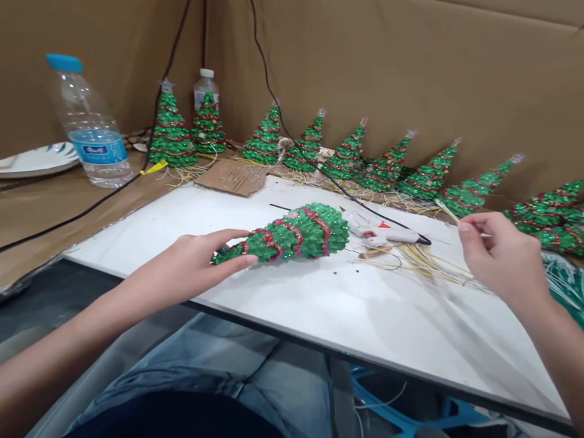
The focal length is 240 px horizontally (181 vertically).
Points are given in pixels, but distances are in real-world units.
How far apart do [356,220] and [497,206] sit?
47.8cm

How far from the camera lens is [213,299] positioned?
0.263m

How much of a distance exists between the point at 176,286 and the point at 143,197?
27.6cm

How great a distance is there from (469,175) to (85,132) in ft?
2.632

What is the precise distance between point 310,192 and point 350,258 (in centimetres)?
23.1

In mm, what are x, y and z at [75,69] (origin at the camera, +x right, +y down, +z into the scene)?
(-252, -231, 262)

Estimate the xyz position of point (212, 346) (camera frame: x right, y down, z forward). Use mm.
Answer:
(-129, 272, 380)

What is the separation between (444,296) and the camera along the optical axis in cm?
35.0

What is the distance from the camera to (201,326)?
1.368 ft

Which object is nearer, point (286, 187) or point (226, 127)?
point (286, 187)

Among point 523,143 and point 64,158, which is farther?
point 523,143

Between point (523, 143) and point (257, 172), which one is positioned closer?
point (257, 172)

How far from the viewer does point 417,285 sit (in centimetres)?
35.5

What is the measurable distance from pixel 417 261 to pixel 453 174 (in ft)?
1.289

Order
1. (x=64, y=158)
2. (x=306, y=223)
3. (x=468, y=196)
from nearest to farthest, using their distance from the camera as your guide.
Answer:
(x=306, y=223) < (x=64, y=158) < (x=468, y=196)

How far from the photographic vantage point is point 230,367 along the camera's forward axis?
0.375 meters

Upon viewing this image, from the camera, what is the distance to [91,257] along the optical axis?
274 mm

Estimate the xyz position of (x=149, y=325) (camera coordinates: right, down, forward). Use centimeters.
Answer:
(-31.5, 30.8, 51.1)

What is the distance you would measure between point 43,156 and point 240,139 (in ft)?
1.481

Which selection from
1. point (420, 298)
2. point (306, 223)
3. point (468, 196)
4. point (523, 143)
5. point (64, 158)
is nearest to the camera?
point (306, 223)

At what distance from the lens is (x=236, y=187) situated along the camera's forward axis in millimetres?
469

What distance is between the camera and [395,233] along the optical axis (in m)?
0.427

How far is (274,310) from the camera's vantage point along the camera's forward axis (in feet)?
0.874
